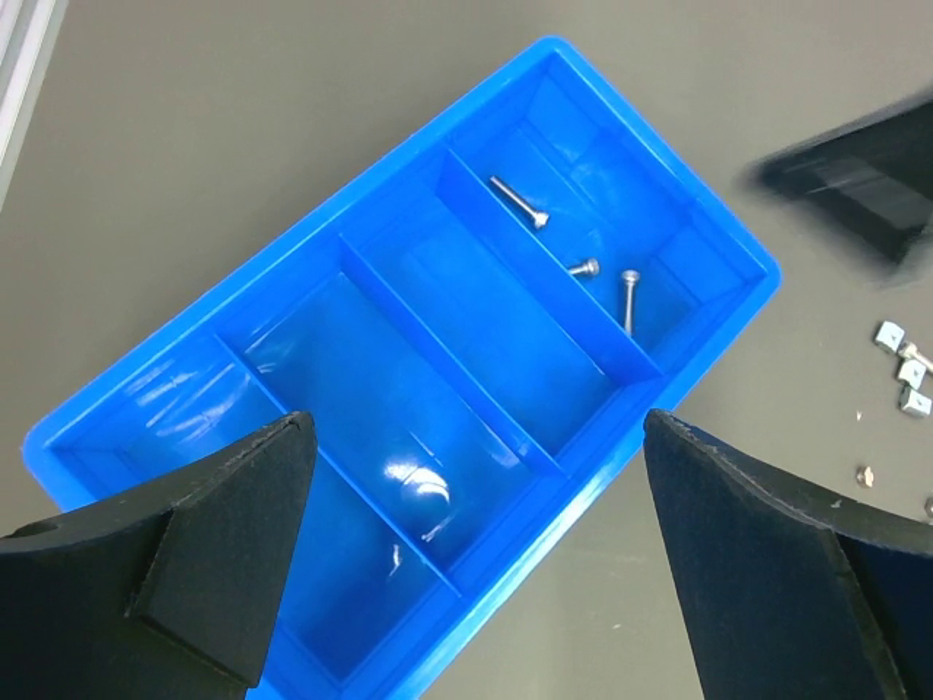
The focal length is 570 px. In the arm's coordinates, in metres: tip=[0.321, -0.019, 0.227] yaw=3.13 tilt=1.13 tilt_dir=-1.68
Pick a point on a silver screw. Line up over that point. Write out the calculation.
Silver screw: at (540, 218)
Going straight down, the gripper lands at: (411, 465)
Offset right in the picture ≈ 0.081 m
Offset up in the picture ≈ 0.163 m
Picture right, in the arm's axes = (cos(yaw), sin(yaw)) = (cos(3.13), sin(3.13)) = (-1.000, 0.012)
Picture up, in the arm's axes = (-sin(yaw), cos(yaw)) = (-0.012, -1.000)
Move = offset right × picture right + offset up × picture up = 0.081 × (-1.000, 0.012) + 0.163 × (-0.012, -1.000) = (-0.083, -0.162) m
New position = tip + move = (0.321, -0.019) + (-0.083, -0.162) = (0.238, -0.181) m
Length of the move = √((-0.083)² + (-0.162)²) = 0.182 m
Already lined up (within 0.02 m)? 0.182 ≥ 0.02, so no
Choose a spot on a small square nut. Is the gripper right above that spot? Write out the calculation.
Small square nut: at (889, 336)
Going straight down, the gripper lands at: (411, 465)
Offset right in the picture ≈ 0.362 m
Offset up in the picture ≈ 0.099 m
Picture right, in the arm's axes = (cos(yaw), sin(yaw)) = (cos(3.13), sin(3.13)) = (-1.000, 0.012)
Picture up, in the arm's axes = (-sin(yaw), cos(yaw)) = (-0.012, -1.000)
Move = offset right × picture right + offset up × picture up = 0.362 × (-1.000, 0.012) + 0.099 × (-0.012, -1.000) = (-0.363, -0.095) m
New position = tip + move = (0.321, -0.019) + (-0.363, -0.095) = (-0.042, -0.114) m
Length of the move = √((-0.363)² + (-0.095)²) = 0.375 m
Lined up (within 0.02 m)? 0.375 ≥ 0.02, so no
